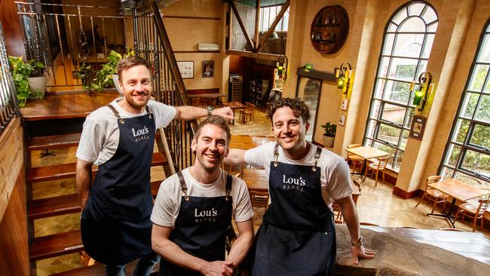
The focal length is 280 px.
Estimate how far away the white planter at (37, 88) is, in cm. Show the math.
Endpoints: (37, 76), (37, 98)
Physical span: about 27.4 cm
Span in pixels = 98 - 76 = 22 px
Depth = focal length * physical span / span in pixels = 280 * 27.4 / 22 = 348.7 cm
